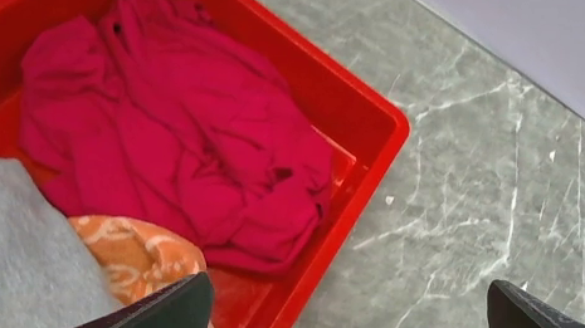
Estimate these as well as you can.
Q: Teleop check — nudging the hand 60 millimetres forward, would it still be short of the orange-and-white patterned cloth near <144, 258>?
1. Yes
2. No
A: 1
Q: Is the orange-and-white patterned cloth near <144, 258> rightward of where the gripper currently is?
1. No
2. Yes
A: 1
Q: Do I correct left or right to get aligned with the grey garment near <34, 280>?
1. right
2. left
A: 2
